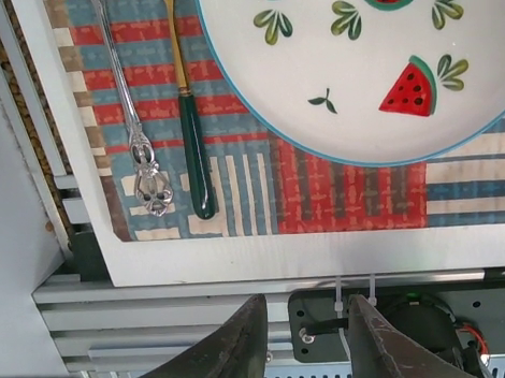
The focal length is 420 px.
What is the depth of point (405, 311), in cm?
31.6
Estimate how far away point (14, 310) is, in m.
0.33
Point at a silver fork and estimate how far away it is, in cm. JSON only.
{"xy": [153, 189], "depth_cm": 29.3}
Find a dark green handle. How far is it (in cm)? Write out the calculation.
Position in the image: (203, 194)
Endpoints: (181, 94), (207, 218)
Apparent span = sqrt((207 - 181)**2 + (218 - 94)**2) = 127 px
Real span ~ 8.3 cm
Distance from the camera = focal length * real span / apparent span = 420 * 8.3 / 127 = 27.4 cm
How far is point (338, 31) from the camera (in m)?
0.24
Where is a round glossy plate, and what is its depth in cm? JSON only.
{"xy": [363, 78], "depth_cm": 25.3}
